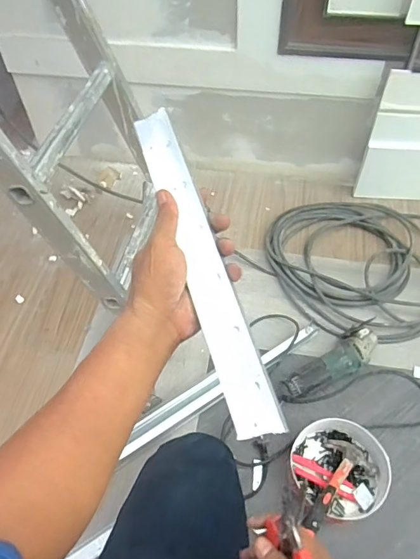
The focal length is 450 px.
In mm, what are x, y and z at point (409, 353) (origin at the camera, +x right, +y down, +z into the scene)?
(455, 169, 1021)

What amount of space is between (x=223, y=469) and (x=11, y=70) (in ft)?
3.861

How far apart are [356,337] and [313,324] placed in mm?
103

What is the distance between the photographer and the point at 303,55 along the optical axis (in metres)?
1.071

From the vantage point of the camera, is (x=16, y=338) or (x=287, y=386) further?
(x=16, y=338)

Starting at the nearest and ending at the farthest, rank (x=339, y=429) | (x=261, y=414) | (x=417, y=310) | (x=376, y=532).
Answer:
(x=261, y=414) → (x=376, y=532) → (x=339, y=429) → (x=417, y=310)

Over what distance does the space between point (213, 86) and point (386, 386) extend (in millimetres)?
858

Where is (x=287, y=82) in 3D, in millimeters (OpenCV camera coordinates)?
(198, -501, 1137)

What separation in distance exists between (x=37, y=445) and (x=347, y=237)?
1039mm

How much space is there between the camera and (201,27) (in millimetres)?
1073

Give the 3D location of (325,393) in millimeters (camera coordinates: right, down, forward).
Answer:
(248, 247, 965)

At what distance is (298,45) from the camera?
41.15 inches

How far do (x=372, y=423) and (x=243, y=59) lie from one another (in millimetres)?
905

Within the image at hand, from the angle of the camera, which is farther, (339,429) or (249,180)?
(249,180)

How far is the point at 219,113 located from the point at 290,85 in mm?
207

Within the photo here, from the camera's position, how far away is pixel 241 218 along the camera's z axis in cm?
128.4

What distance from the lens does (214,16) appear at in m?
1.054

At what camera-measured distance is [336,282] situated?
1097 mm

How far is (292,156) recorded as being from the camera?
130.5 centimetres

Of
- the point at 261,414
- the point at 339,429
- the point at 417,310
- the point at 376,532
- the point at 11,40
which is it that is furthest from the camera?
the point at 11,40

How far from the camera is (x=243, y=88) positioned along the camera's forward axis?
1.174 m

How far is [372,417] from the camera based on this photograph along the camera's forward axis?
0.935 meters

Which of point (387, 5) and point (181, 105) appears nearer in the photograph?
point (387, 5)
